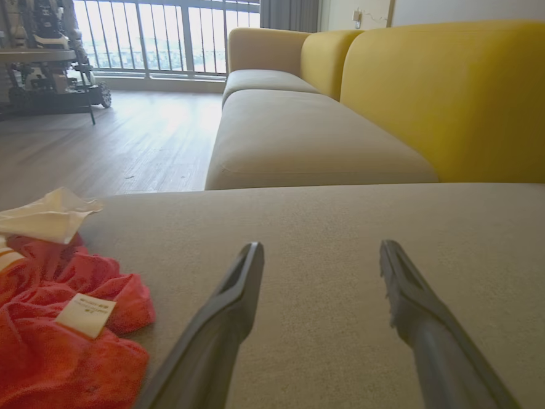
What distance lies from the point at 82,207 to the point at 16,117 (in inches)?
100.88

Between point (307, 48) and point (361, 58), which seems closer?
point (361, 58)

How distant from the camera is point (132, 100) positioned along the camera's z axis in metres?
2.896

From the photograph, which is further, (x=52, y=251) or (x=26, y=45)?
(x=26, y=45)

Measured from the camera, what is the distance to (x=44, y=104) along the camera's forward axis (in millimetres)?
2375

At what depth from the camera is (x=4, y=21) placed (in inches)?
94.78

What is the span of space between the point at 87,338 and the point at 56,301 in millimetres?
50

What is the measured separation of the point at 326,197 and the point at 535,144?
56.8 centimetres

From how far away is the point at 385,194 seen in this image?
1.482 ft

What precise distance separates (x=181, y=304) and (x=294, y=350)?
0.104 m

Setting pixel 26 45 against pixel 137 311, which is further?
pixel 26 45

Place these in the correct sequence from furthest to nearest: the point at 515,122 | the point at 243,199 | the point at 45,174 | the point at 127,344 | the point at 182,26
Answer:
1. the point at 182,26
2. the point at 45,174
3. the point at 515,122
4. the point at 243,199
5. the point at 127,344

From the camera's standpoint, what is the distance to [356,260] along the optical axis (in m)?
0.308

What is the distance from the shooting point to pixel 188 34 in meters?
3.348

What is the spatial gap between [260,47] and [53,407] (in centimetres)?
276.7

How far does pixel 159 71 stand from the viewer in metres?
3.481

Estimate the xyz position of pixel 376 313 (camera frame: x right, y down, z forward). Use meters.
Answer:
(0.089, 0.094, 0.250)

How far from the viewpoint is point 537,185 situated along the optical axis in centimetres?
52.5

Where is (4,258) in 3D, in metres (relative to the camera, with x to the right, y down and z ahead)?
(-0.204, 0.041, 0.253)

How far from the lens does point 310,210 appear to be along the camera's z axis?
1.332ft

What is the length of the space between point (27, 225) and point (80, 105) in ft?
8.398

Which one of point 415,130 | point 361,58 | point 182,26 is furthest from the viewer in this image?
point 182,26

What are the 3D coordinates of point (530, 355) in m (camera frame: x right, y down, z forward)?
(0.206, 0.122, 0.210)
